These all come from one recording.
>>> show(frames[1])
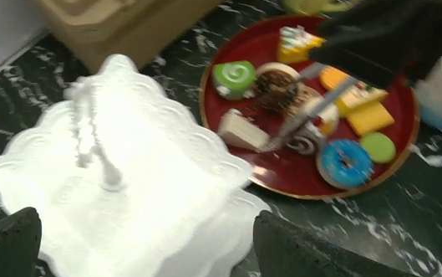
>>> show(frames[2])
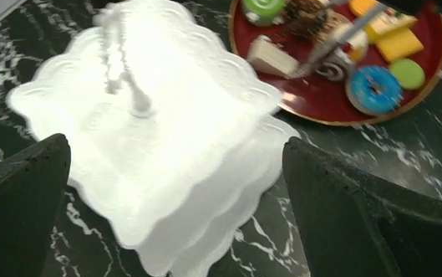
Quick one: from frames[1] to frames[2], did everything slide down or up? up
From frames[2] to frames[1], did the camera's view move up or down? up
